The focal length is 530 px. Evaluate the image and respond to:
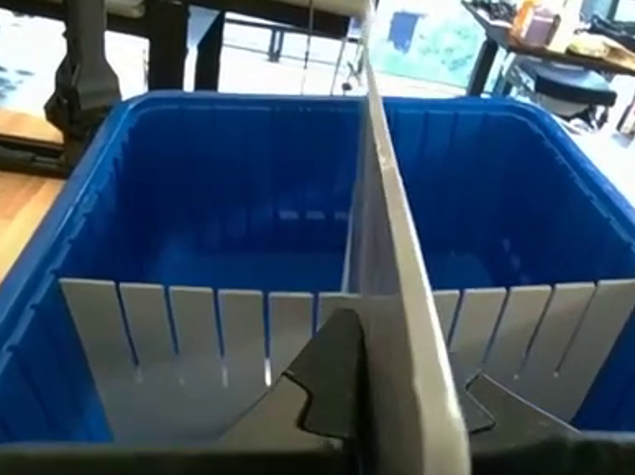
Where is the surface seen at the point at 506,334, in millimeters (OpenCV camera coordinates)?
(131, 68, 368)

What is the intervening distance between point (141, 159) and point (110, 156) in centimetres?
5.4

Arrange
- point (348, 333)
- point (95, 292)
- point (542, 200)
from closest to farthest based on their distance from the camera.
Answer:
1. point (348, 333)
2. point (95, 292)
3. point (542, 200)

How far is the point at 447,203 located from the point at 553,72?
7.594 feet

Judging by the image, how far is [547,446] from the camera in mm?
40

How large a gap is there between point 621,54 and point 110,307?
203.5 cm

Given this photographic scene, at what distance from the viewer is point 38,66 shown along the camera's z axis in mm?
2726

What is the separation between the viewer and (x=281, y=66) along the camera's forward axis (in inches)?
122.99

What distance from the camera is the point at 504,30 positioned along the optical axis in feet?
6.287

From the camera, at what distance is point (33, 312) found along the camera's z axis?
0.300 m

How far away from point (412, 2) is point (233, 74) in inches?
43.60

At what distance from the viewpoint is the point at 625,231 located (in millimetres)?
385

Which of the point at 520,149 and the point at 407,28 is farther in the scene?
the point at 407,28

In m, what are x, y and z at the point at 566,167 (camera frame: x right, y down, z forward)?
(0.223, -0.062, 0.474)

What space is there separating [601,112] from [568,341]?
296.4cm

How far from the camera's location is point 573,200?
45.6cm

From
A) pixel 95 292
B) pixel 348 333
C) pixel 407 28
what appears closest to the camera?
pixel 348 333

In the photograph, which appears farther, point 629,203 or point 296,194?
point 296,194

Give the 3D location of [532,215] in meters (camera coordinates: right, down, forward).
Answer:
(0.213, -0.022, 0.526)

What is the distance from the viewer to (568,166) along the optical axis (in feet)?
1.551

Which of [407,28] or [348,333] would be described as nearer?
[348,333]

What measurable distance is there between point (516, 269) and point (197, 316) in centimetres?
35.0

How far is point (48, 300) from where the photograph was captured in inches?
12.46
